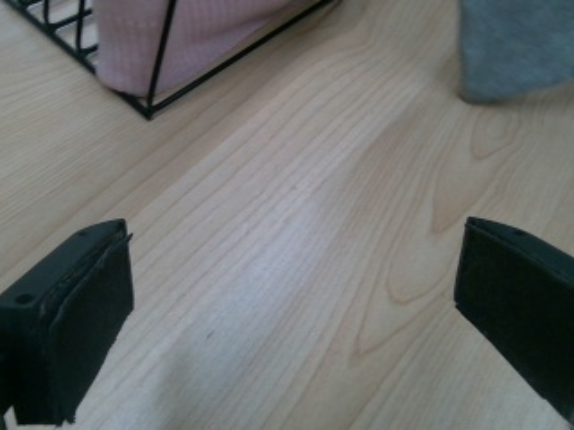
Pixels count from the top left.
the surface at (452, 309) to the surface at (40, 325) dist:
15.6 cm
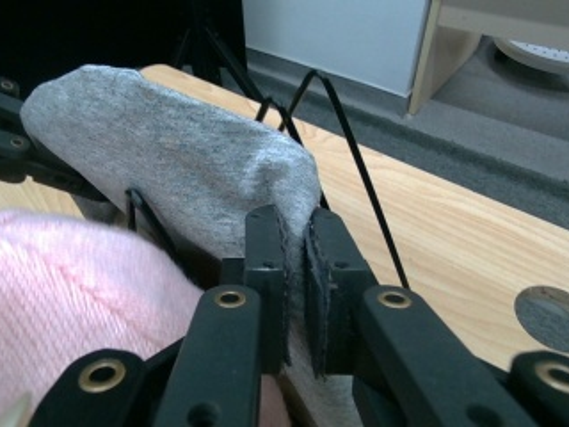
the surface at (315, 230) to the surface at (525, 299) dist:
26.0 cm
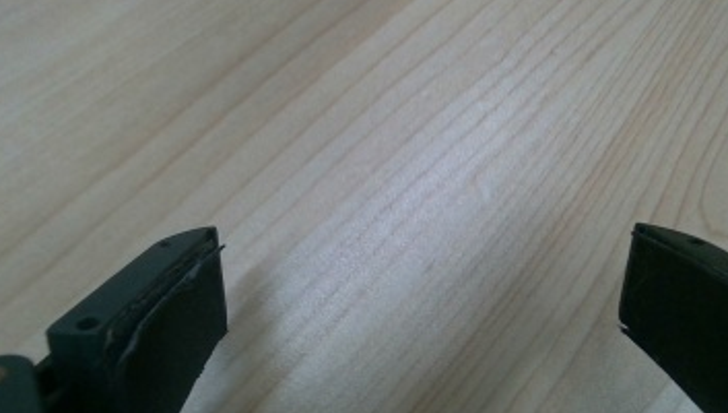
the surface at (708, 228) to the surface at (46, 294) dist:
17.3 cm
